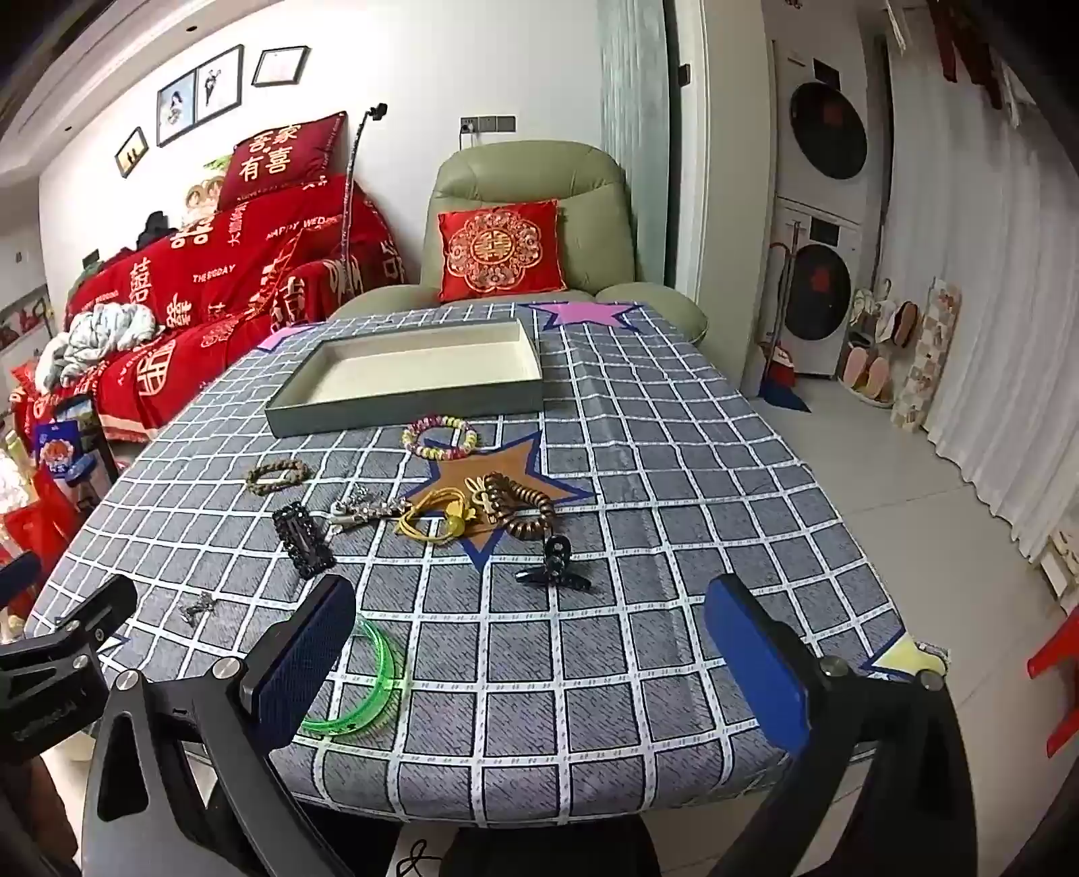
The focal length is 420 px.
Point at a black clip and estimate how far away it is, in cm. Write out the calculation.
Position in the image: (556, 573)
Edge pixels: (552, 585), (558, 535)
Span in the image = √((558 - 552)² + (585 - 535)²) = 50 px
True span ≈ 3.0 cm
Distance = focal length × true span / span in the image = 420 × 3.0 / 50 = 25.2 cm
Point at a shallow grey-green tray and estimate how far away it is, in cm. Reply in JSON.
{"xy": [466, 370], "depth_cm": 49.3}
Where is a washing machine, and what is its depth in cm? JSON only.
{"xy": [829, 241], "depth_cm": 135.4}
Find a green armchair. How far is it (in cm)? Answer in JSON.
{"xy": [578, 175], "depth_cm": 128.0}
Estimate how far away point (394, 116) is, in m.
1.41
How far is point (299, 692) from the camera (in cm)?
6.9
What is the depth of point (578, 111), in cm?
147.0
